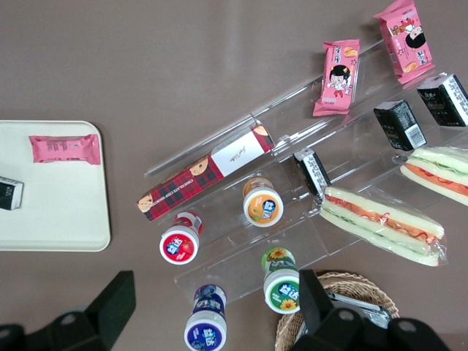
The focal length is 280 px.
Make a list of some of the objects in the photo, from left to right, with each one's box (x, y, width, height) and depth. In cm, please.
- white tray: [0, 121, 110, 131]; 56.6 cm
- small black box: [0, 177, 23, 33]; 52.9 cm
- pink snack package: [29, 135, 72, 30]; 50.2 cm
- red plaid cookie box: [137, 125, 137, 96]; 43.3 cm
- clear plastic organizer: [145, 42, 319, 261]; 53.8 cm
- white plastic bottle: [159, 212, 44, 53]; 40.0 cm
- white plastic bottle: [184, 284, 43, 67]; 36.0 cm
- white plastic bottle: [244, 177, 40, 50]; 38.9 cm
- white plastic bottle: [262, 247, 38, 67]; 34.6 cm
- woven wicker basket: [275, 272, 124, 79]; 57.3 cm
- small black box: [294, 148, 37, 50]; 40.9 cm
- pink snack package: [313, 39, 47, 77]; 44.5 cm
- wrapped sandwich: [320, 186, 125, 80]; 33.7 cm
- pink snack package: [374, 0, 61, 84]; 43.7 cm
- small black box: [374, 99, 53, 52]; 39.0 cm
- wrapped sandwich: [400, 146, 68, 59]; 35.5 cm
- small black box: [417, 74, 51, 53]; 38.7 cm

